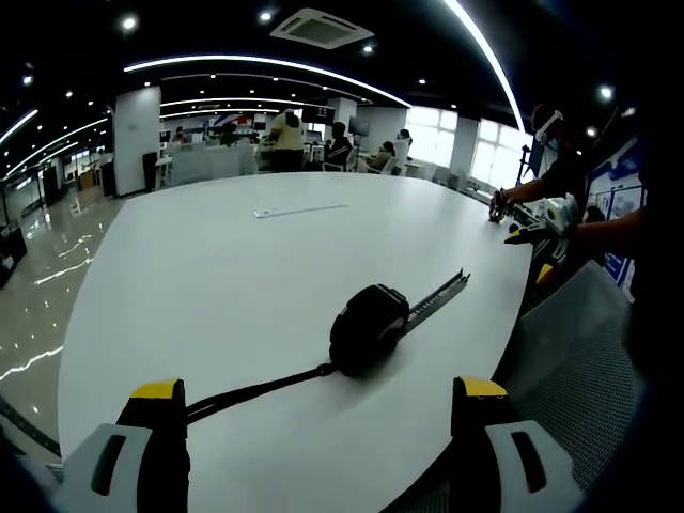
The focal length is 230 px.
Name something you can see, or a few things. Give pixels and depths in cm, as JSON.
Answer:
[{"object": "case", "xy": [368, 326], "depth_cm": 19.7}]

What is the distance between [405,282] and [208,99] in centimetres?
718.7

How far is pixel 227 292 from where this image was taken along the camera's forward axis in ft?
0.990

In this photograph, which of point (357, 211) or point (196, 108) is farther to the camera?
point (196, 108)

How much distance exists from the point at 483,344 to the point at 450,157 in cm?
621.0

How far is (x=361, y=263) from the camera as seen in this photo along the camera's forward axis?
40.0 cm

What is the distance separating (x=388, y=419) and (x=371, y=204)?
0.650 meters

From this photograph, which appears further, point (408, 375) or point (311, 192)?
point (311, 192)

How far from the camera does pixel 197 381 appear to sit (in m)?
0.184

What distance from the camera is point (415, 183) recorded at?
1.259 metres

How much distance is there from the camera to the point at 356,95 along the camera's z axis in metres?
5.215

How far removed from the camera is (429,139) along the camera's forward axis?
5.104 m

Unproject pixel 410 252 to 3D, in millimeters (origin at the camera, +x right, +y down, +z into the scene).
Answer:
(171, -38, 458)

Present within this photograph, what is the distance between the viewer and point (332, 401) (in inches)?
7.59

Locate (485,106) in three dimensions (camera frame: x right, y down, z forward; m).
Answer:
(3.672, -3.888, 3.311)

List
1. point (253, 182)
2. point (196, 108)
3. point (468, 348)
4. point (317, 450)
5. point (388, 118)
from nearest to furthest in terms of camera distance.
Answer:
1. point (317, 450)
2. point (468, 348)
3. point (253, 182)
4. point (196, 108)
5. point (388, 118)

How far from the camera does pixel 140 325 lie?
220mm

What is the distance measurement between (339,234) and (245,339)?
0.318 metres
